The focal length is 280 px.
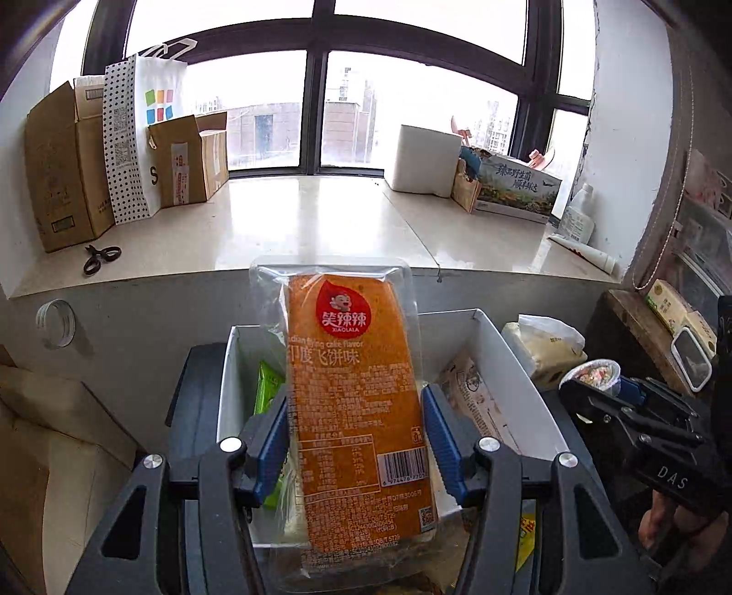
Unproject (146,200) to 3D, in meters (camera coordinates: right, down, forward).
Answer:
(-0.469, -0.255, 0.441)

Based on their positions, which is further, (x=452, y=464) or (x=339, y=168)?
(x=339, y=168)

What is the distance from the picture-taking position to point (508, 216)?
660 mm

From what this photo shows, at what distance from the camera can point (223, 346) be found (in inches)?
15.65

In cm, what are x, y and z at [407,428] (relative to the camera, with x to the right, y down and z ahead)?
(1.9, 4.5, 10.7)

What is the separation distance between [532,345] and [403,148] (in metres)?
0.527

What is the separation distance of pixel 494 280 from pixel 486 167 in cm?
35.6

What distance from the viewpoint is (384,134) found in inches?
29.02

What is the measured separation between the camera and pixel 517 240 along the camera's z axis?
525 millimetres

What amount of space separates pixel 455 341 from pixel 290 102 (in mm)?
778

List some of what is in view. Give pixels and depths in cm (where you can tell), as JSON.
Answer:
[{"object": "pale stone windowsill", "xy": [320, 219], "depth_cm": 47.1}, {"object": "polka-dot paper bag", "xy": [137, 137]}, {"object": "white block", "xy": [427, 158], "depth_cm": 60.4}]

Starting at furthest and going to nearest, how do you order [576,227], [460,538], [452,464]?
[576,227], [460,538], [452,464]

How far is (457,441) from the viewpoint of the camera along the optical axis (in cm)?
8.0

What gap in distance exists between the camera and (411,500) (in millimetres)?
94

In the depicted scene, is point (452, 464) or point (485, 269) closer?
point (452, 464)

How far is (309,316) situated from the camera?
0.118m

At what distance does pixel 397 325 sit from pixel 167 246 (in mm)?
427

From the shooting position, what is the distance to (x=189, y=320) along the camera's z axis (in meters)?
0.361
